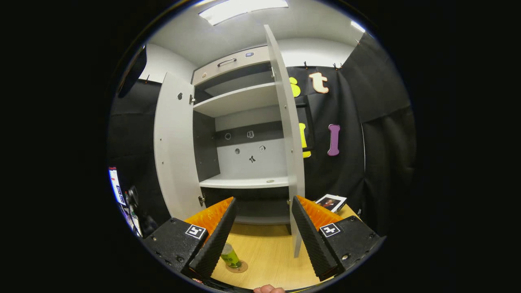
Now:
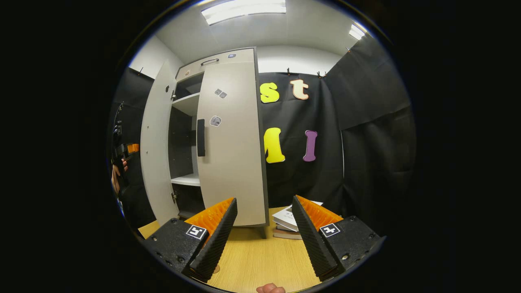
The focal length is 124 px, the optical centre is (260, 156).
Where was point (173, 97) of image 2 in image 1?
[192, 101]
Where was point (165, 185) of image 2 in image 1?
[191, 189]
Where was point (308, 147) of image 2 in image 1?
[332, 142]
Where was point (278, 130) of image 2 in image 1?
[303, 125]
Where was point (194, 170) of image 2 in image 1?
[221, 171]
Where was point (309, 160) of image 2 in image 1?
[333, 154]
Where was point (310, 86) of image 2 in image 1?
[329, 78]
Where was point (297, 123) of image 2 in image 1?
[321, 117]
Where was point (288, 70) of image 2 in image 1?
[305, 63]
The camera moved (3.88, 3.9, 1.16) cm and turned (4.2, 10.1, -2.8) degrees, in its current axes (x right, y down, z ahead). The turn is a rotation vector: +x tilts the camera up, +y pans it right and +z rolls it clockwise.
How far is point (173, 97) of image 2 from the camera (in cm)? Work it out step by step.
Match in image 1: (192, 101)
Lens distortion: too large to triangulate
Depth by eye ≈ 46.1 cm
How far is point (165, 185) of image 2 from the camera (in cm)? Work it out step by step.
Match in image 1: (191, 189)
Lens distortion: too large to triangulate
Depth by eye ≈ 43.9 cm
